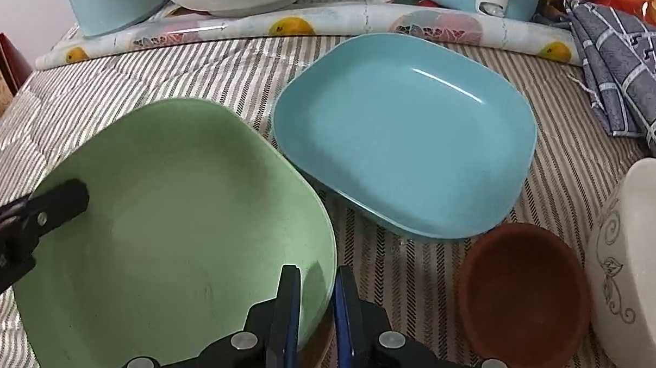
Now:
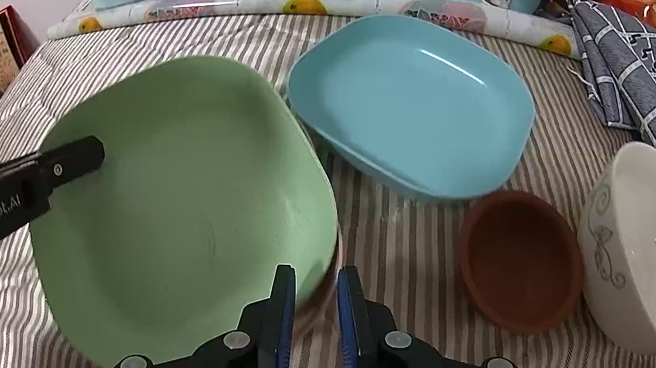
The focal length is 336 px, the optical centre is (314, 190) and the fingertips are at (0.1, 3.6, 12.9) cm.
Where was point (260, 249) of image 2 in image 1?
[258, 288]
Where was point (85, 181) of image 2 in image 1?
[73, 224]
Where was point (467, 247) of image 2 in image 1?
[466, 289]
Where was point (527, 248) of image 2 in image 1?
[532, 283]
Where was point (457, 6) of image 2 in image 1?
[451, 18]
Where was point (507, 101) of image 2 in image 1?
[508, 120]
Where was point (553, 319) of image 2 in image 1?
[560, 357]
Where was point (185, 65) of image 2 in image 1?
[167, 108]
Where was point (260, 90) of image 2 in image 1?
[242, 131]
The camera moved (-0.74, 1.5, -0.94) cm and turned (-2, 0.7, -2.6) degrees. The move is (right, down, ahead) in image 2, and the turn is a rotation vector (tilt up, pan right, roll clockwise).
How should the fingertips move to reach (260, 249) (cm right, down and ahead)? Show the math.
Match in image 1: (258, 288)
Lens distortion: too large to triangulate
Estimated depth ≈ 15.2 cm
Right of the camera = (x − centre x) × depth ÷ focal length = (260 − 314) × 15.2 ÷ 336 = -2.4 cm
Down from the camera = (y − centre y) × depth ÷ focal length = (249 − 190) × 15.2 ÷ 336 = 2.7 cm
From the fingertips = (right, down, depth) − fingertips = (-2.4, 2.7, 15.2) − (0.1, 3.6, 12.9) = (-2.5, -0.9, 2.3) cm
If I closed now, would that point be between the fingertips? no
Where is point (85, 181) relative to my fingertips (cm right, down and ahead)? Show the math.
Match in image 1: (73, 224)
Lens distortion: too large to triangulate
Estimated depth ≈ 14.7 cm
Right of the camera ≈ -12.1 cm
Down from the camera ≈ -0.5 cm
From the fingertips = (right, down, depth) − fingertips = (-12.1, -0.5, 14.7) − (0.1, 3.6, 12.9) = (-12.2, -4.1, 1.8) cm
If I closed now, would that point be between the fingertips? no
